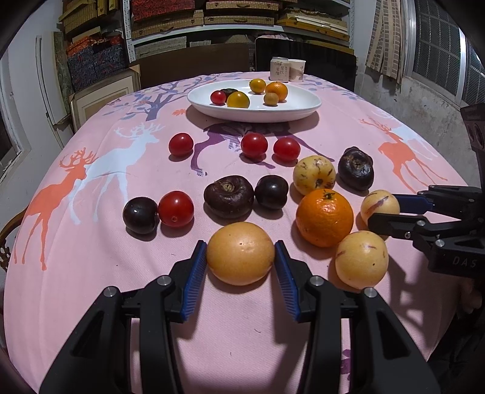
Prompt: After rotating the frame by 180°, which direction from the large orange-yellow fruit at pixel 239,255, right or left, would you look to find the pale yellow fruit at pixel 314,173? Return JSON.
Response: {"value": "left"}

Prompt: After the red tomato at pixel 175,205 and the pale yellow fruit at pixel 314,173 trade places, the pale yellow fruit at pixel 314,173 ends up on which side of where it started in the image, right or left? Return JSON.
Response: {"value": "left"}

